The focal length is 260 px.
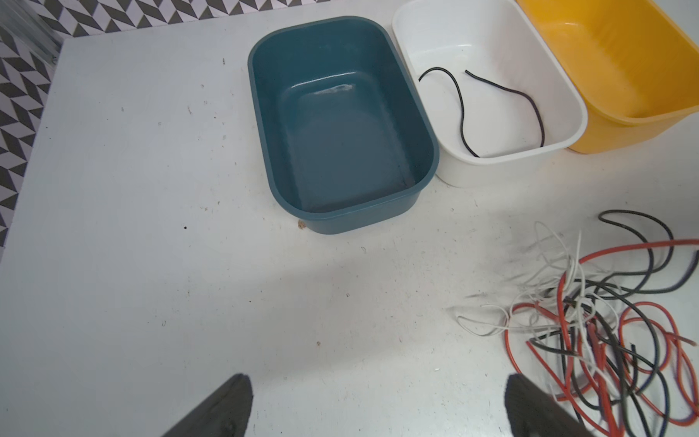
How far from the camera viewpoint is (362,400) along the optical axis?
22.2cm

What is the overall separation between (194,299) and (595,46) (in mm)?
625

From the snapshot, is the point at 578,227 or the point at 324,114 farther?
the point at 324,114

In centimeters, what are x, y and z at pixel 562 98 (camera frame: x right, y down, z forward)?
(23.7, -12.5, 27.9)

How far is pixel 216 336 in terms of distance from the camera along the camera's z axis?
0.841 feet

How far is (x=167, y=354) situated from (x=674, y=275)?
523mm

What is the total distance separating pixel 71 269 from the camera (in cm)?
29.8

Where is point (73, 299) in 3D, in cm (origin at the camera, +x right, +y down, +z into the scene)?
(-27.8, 7.8, 28.3)

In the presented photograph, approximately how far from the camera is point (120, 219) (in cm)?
32.1

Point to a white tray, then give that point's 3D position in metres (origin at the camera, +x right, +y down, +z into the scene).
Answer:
(495, 167), at (0.153, -0.050, 0.262)

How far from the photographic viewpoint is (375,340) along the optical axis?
0.797 ft

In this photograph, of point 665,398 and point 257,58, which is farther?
point 257,58

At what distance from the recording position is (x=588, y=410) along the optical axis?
0.199 meters

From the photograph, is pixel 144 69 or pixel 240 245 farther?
pixel 144 69

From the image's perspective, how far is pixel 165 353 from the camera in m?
0.253

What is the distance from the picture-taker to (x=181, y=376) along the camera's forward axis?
0.799 feet

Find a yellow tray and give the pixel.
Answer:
[615, 46]

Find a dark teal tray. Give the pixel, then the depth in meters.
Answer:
[334,139], 0.343 meters

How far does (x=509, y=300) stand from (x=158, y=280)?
36.4cm

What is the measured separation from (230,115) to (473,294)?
1.233 feet
